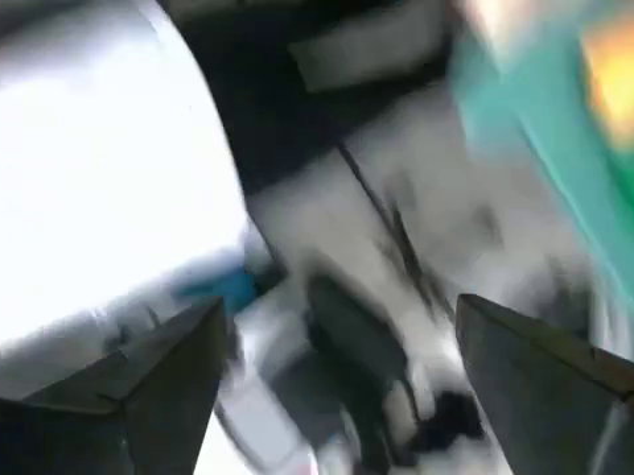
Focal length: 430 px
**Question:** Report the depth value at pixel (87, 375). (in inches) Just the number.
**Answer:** 2.6

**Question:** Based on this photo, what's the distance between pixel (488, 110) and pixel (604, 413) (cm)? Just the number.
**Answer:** 16.6

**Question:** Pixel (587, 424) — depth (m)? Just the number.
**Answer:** 0.065

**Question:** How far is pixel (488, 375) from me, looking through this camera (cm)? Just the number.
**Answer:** 9.1

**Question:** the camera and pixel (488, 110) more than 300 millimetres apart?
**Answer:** Nope.

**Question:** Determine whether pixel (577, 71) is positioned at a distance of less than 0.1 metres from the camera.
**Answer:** Nope.

